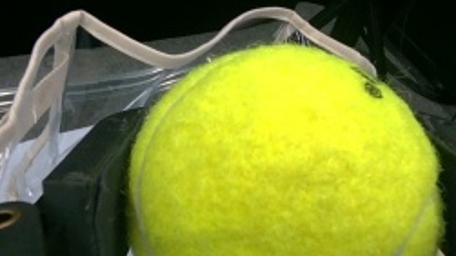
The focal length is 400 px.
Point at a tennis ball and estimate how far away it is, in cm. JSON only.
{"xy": [286, 209], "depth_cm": 6.4}
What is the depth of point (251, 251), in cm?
6.5
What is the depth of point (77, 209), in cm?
6.7
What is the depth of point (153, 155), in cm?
7.4
